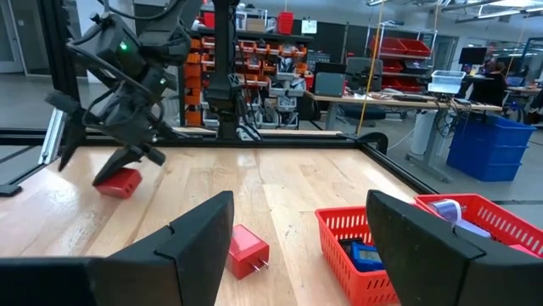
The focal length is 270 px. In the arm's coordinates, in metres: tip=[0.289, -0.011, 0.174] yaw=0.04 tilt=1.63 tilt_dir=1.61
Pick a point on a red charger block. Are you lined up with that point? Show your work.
Red charger block: pixel (248, 258)
Where the gripper would land, going straight down: below the picture
Gap right in the picture ≈ -0.029 m
Gap up in the picture ≈ 0.160 m
Picture right, in the arm's axes = (cos(yaw), sin(yaw)) = (cos(0.04), sin(0.04)) = (0.999, 0.040)
Picture up, in the arm's axes = (-sin(yaw), cos(yaw)) = (-0.040, 0.999)
Move = gap right * picture right + gap up * picture up = -0.029 * (0.999, 0.040) + 0.160 * (-0.040, 0.999) = (-0.035, 0.159) m
New position = tip + move = (0.289, -0.011) + (-0.035, 0.159) = (0.254, 0.148) m
Distance to move = sqrt((-0.035)^2 + 0.159^2) = 0.163 m
Lined up (within 0.02 m)? 0.163 >= 0.02, so no
